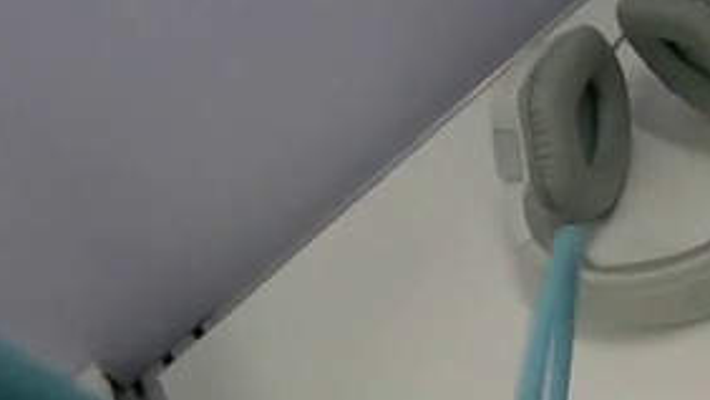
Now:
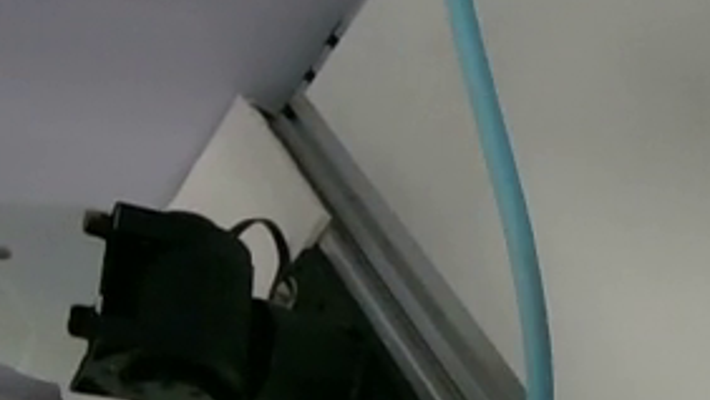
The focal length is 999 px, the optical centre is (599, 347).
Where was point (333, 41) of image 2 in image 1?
[198, 333]
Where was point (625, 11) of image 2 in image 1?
[459, 375]
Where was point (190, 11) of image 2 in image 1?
[66, 283]
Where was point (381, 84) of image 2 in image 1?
[231, 386]
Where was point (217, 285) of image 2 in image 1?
out of view
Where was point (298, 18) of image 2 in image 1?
[169, 306]
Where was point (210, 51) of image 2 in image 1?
[75, 321]
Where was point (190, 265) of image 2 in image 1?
out of view
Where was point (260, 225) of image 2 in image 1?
out of view
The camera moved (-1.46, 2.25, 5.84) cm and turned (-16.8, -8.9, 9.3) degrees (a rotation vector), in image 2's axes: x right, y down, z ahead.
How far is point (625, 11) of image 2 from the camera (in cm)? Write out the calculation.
Match in image 1: (459, 375)
Lens distortion: small
Corrected for the turn = (459, 375) rotated by (16.8, 8.9, -9.3) degrees = (596, 88)
Parallax in y = 88 - 11 = 77 px
Pixels from centre = 88 - 347 = -259 px
Depth = (focal length * move down - pixels from centre * move ahead) / parallax = (999 * 2.25 - (-259) * 5.84) / 77 = (2247.75 - (-1512.56)) / 77 = 3760.31 / 77 = 48.8 cm
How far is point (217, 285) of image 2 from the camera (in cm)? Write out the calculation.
Match in image 1: out of view, so can't triangulate
Depth by eye: about 43.5 cm
